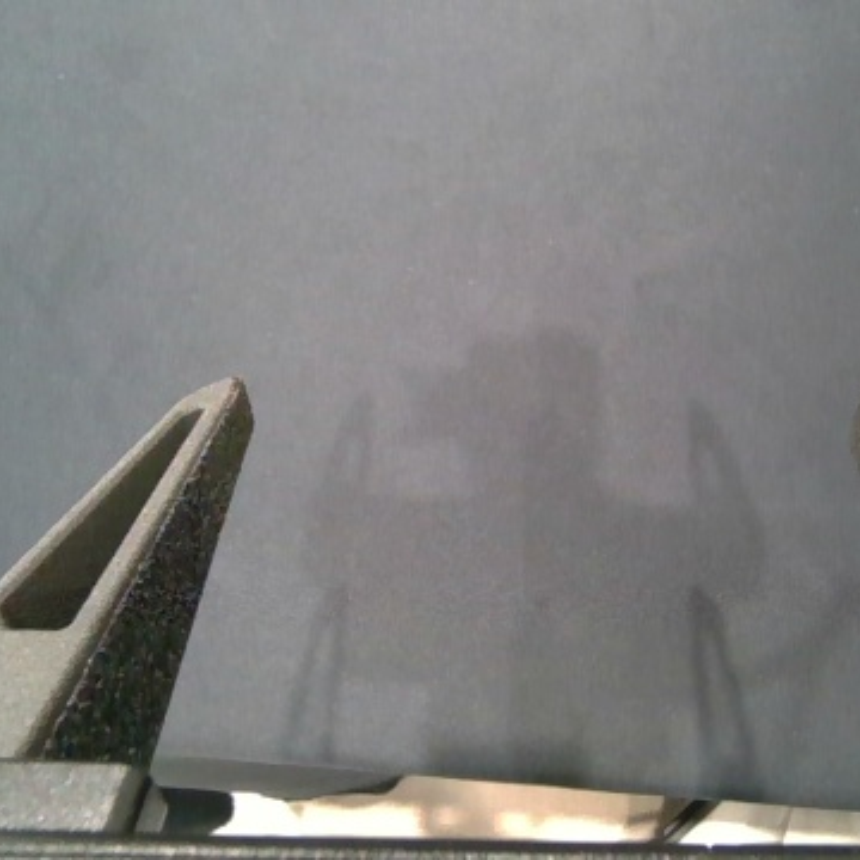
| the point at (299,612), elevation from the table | 0 mm |
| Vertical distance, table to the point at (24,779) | 159 mm |
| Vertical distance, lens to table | 225 mm |
